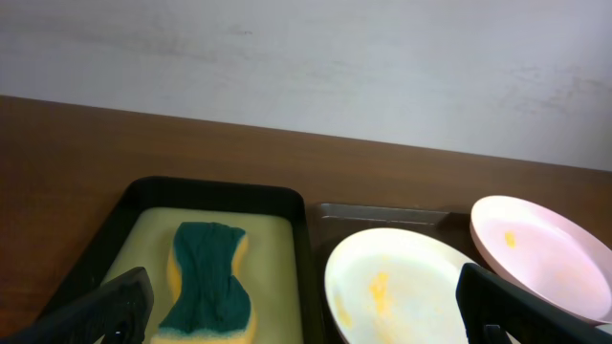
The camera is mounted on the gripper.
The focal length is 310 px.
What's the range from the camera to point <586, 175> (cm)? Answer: About 71 centimetres.
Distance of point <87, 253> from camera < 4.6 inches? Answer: No.
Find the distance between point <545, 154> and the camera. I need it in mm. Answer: Close to 724 millimetres.
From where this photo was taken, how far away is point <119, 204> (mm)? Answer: It's about 313 millimetres away.
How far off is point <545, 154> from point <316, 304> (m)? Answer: 0.74 metres or so.
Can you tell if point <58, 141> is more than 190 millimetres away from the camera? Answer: Yes.
